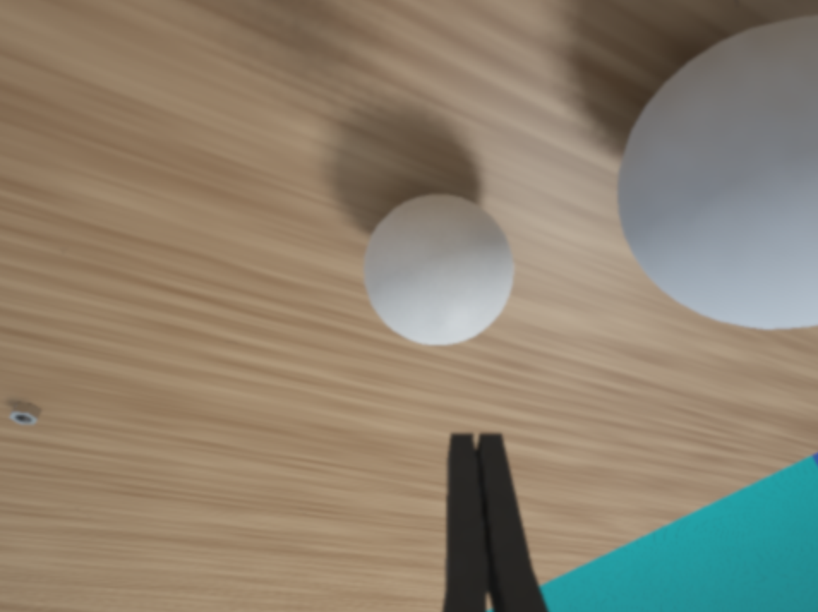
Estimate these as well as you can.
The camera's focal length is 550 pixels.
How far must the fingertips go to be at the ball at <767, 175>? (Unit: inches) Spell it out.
Three inches
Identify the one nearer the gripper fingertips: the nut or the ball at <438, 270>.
The ball
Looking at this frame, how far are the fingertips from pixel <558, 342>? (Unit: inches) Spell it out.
Four inches
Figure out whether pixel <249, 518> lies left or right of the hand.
Left
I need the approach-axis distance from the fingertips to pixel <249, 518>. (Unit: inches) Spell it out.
Three inches
